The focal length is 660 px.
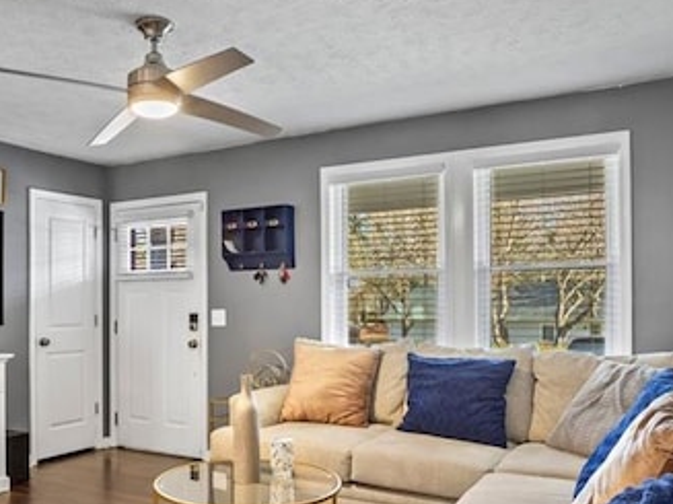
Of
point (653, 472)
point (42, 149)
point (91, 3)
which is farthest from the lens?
point (42, 149)

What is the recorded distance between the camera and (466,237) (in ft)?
14.2

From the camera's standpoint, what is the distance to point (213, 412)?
4.80 metres

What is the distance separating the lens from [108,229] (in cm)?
574

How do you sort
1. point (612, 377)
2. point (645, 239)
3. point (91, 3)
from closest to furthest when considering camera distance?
point (91, 3), point (612, 377), point (645, 239)

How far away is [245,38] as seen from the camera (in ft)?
10.3

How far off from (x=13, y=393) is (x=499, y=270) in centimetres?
361

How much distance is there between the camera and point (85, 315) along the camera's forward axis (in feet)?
17.8

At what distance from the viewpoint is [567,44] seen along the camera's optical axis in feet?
11.0

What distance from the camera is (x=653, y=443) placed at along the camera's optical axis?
162 cm

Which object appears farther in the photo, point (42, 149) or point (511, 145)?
point (42, 149)

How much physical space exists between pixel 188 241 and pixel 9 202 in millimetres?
1359

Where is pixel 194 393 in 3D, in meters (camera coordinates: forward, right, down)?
(5.17, -1.14, 1.14)

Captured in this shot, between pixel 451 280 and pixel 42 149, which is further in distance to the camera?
pixel 42 149

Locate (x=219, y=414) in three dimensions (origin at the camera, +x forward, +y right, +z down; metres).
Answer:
(4.91, -0.90, 1.24)

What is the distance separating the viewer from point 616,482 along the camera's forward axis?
5.28 ft

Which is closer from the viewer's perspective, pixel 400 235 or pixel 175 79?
pixel 175 79

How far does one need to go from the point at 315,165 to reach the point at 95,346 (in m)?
2.47

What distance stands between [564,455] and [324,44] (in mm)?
2231

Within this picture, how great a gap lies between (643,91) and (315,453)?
2705mm

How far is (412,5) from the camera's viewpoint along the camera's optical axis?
9.42 feet

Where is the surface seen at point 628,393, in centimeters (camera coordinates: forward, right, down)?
(311, 134, 66)

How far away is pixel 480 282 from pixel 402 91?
4.15 ft
